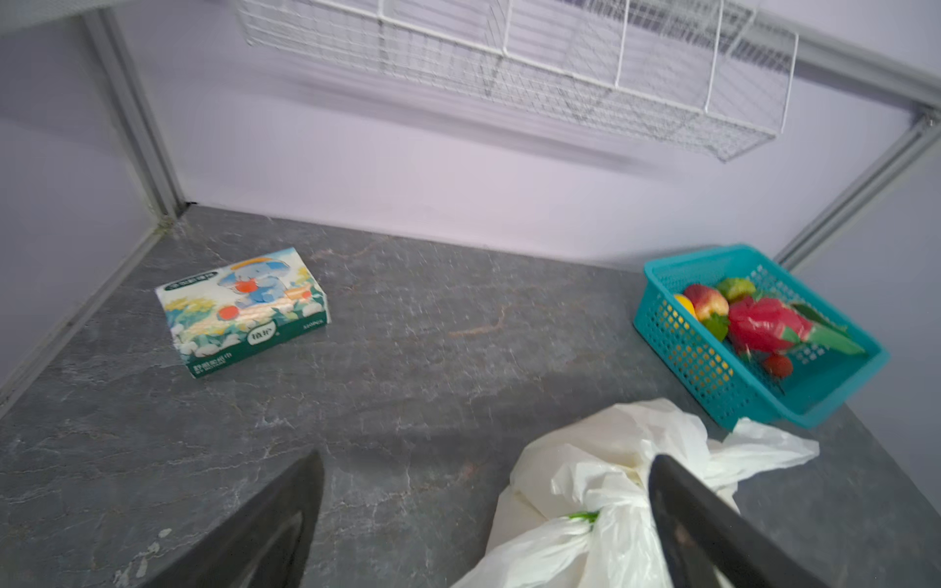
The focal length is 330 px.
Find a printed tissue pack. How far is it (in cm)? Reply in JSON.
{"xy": [236, 309], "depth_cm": 34.5}
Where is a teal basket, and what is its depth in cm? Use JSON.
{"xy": [730, 384], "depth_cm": 43.1}
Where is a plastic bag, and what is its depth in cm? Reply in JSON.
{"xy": [573, 548], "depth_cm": 21.8}
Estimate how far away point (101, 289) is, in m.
0.393
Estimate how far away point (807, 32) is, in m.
0.437
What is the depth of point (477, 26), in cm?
41.6
